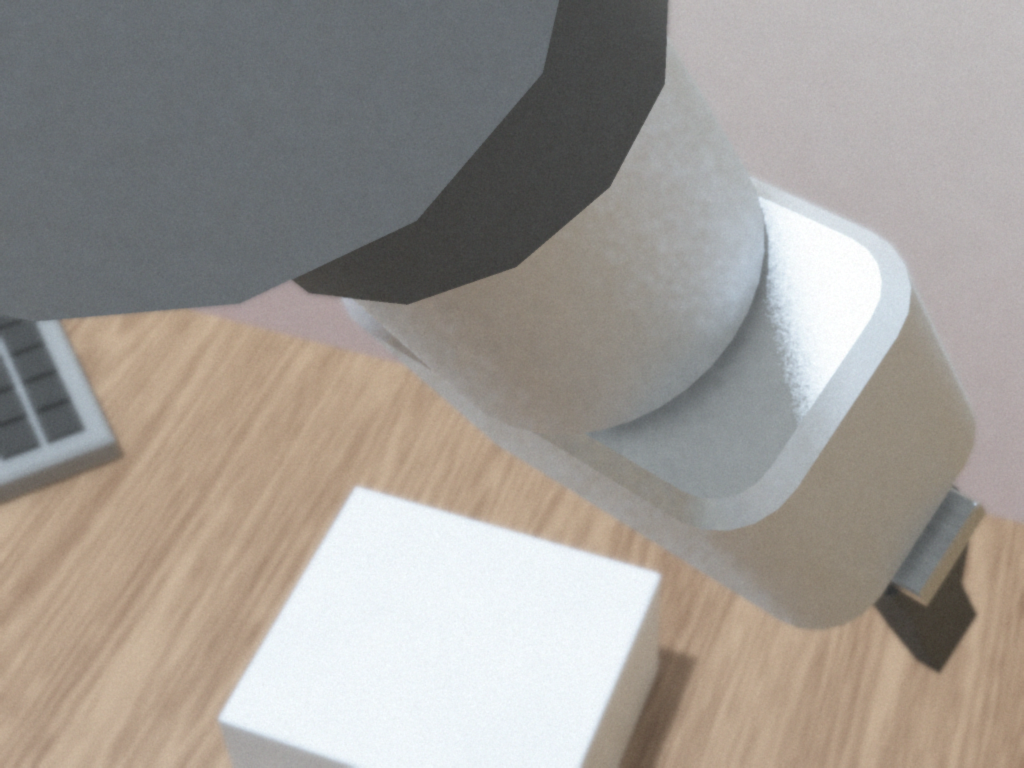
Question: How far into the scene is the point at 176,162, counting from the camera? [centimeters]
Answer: 13.9

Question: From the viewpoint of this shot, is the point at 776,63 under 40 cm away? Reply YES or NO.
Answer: NO.

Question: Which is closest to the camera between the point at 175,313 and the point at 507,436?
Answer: point at 507,436

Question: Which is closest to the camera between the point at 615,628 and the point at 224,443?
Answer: point at 615,628

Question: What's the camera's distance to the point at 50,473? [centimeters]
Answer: 71.4

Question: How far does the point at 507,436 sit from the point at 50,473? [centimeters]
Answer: 46.7

